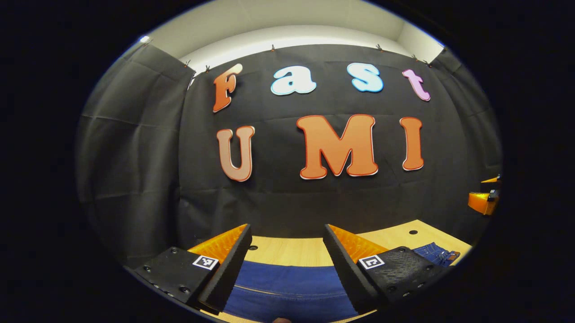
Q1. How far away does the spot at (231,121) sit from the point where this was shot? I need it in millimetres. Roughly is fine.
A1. 729mm.

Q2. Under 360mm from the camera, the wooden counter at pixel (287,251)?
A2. No.

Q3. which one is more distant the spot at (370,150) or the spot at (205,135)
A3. The spot at (205,135).

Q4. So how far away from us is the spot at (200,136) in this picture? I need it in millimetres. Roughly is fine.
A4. 750mm.

